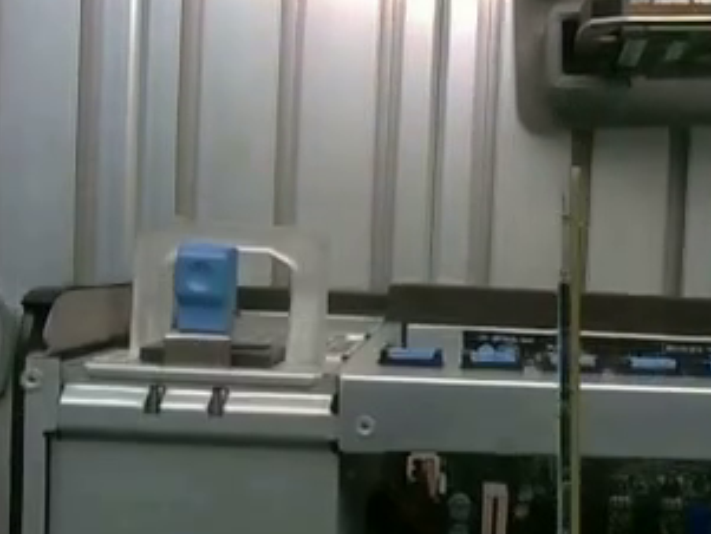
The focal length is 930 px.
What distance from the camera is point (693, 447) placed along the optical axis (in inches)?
7.99

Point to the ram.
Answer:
(575, 379)

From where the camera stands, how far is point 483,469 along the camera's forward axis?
360 mm

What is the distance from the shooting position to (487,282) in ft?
1.227

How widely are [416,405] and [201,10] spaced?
0.762 ft

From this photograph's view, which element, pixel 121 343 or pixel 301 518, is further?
pixel 121 343

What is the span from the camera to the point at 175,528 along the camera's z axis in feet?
0.729

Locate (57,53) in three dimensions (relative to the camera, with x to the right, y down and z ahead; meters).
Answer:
(-0.115, -0.084, 0.394)

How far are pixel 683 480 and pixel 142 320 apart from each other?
0.221 m

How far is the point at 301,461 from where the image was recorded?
218mm

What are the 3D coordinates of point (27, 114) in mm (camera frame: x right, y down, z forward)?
(-127, -60, 396)

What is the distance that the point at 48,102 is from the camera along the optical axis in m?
0.395

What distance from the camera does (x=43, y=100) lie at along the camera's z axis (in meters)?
0.395

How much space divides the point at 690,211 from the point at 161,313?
0.223m

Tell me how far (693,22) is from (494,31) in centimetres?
10.0

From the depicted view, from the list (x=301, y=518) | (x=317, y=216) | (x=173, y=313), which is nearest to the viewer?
(x=301, y=518)

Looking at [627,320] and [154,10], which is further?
[154,10]

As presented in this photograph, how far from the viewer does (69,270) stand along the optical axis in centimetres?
39.4
